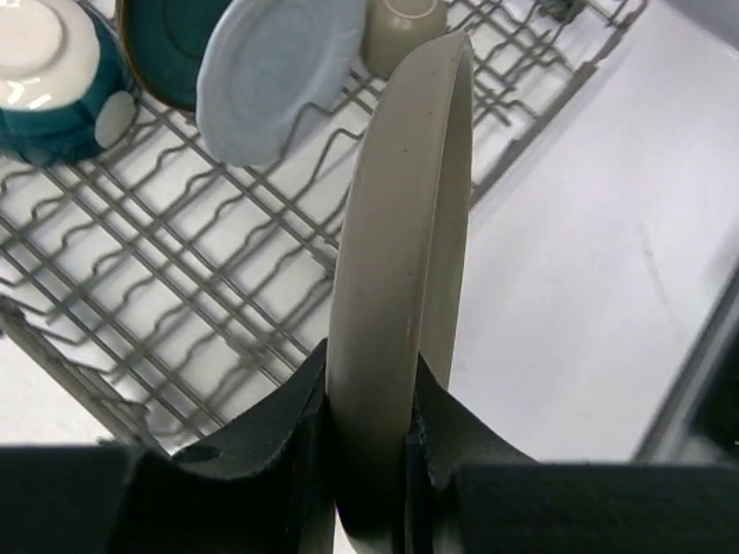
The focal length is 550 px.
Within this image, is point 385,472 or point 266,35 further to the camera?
point 266,35

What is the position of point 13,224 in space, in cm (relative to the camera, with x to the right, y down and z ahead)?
(-24.2, -3.6, 37.9)

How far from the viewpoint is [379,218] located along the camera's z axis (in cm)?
9.2

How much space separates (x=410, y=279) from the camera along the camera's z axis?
8.8 cm

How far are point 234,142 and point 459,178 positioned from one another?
207mm

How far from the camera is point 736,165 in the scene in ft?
1.517

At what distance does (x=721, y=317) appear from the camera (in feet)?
1.367

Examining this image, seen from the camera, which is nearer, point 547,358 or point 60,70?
point 60,70

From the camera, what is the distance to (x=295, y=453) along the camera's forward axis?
7.6 cm

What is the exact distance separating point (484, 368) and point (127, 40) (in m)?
0.311

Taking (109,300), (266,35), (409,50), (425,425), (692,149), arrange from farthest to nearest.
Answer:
(692,149) > (409,50) > (109,300) > (266,35) > (425,425)

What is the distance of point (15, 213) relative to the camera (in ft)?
1.249

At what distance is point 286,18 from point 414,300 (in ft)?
0.984

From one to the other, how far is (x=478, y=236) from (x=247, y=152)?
0.590ft

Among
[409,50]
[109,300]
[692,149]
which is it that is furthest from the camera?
[692,149]

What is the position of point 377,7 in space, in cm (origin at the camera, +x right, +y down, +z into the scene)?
(0.6, -19.4, 39.3)

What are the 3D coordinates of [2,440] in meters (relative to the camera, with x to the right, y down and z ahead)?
(-0.229, 0.102, 0.344)

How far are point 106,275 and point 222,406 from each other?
0.119 meters

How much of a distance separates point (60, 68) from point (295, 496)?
0.364 meters

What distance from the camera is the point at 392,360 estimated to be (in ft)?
0.286

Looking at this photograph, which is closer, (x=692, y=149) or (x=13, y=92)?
(x=13, y=92)

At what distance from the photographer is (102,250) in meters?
0.381

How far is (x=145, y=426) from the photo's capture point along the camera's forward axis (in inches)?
12.73
